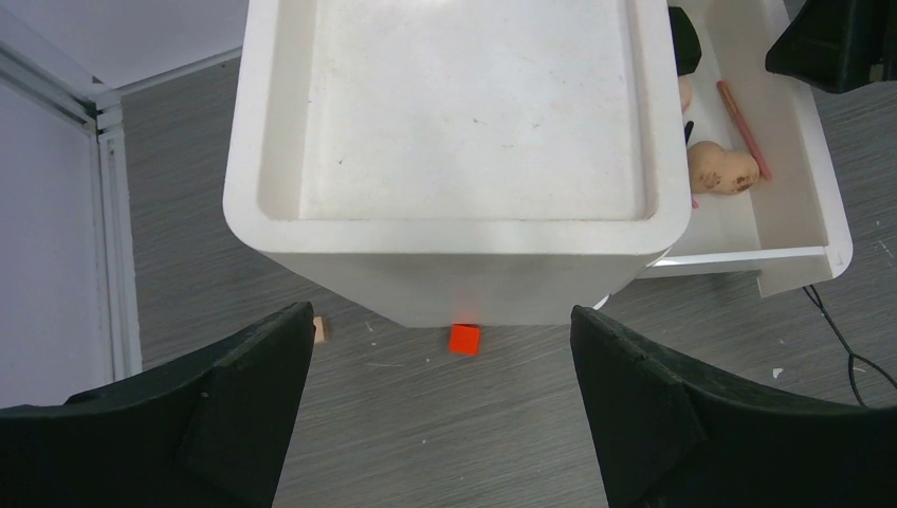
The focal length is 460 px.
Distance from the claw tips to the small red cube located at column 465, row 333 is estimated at 26.9cm.
